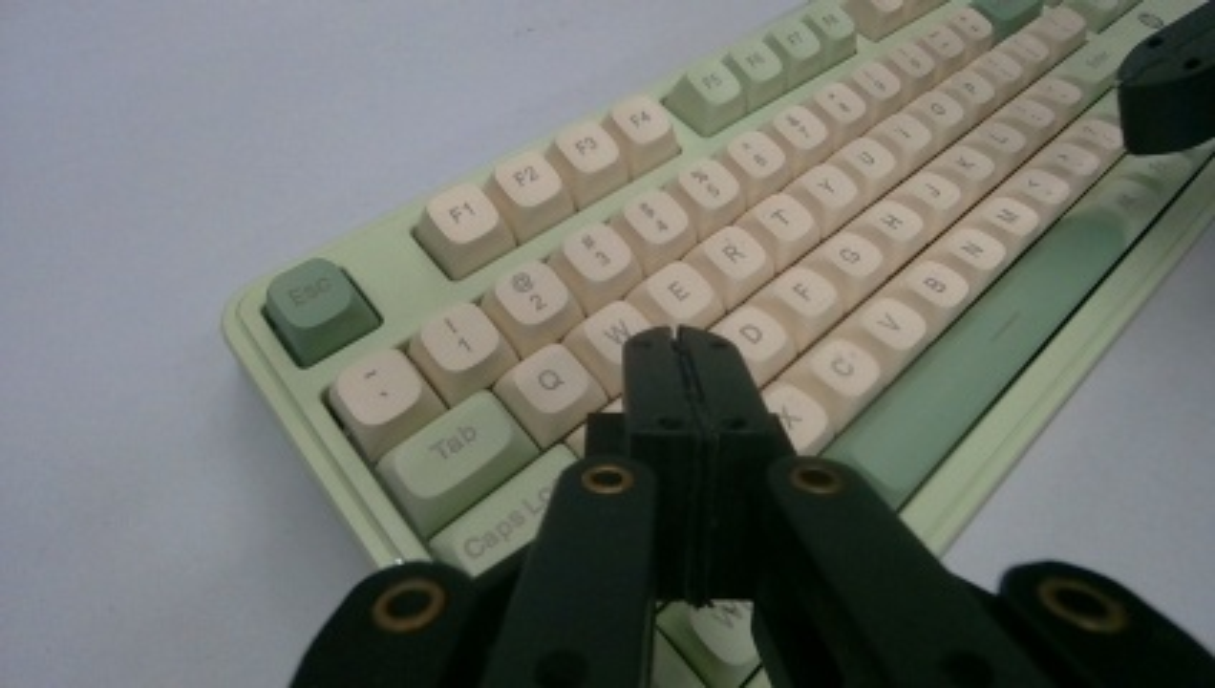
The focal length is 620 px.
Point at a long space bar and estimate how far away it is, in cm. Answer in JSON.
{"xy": [909, 428], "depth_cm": 13.2}
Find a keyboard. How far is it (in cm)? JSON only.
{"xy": [863, 199], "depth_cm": 17.2}
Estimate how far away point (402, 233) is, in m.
0.151
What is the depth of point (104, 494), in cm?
14.2
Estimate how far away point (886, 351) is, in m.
0.141
